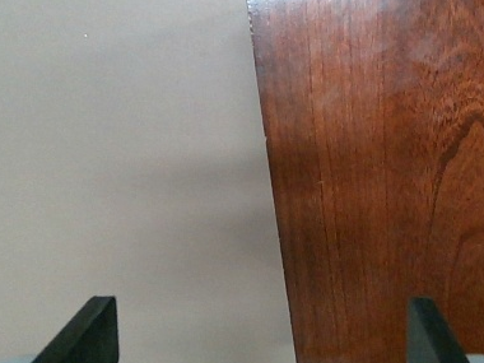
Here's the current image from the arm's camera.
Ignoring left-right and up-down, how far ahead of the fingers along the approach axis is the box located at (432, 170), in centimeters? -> 21.1 centimeters
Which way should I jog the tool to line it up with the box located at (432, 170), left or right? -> Right
